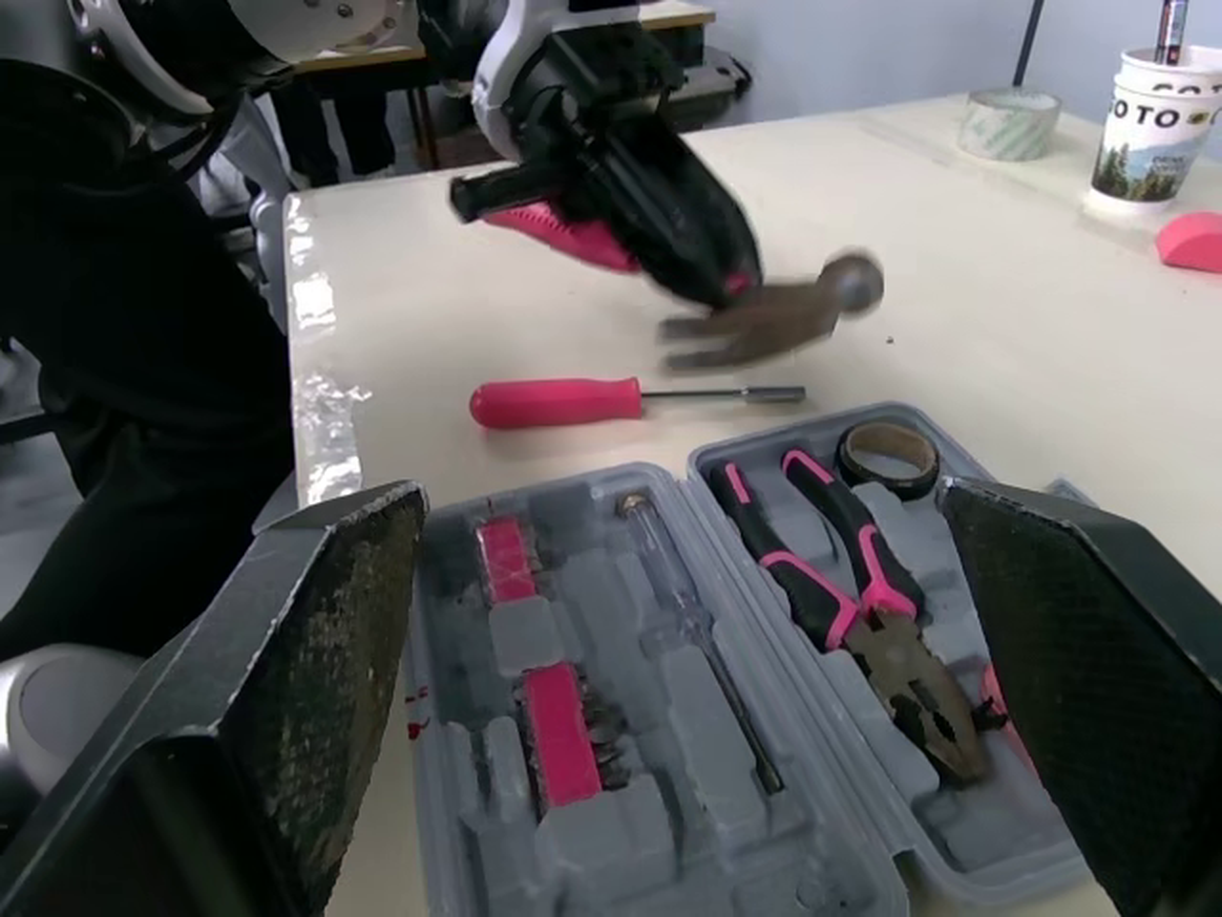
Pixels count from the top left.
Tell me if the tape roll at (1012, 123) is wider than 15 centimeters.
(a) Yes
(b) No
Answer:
b
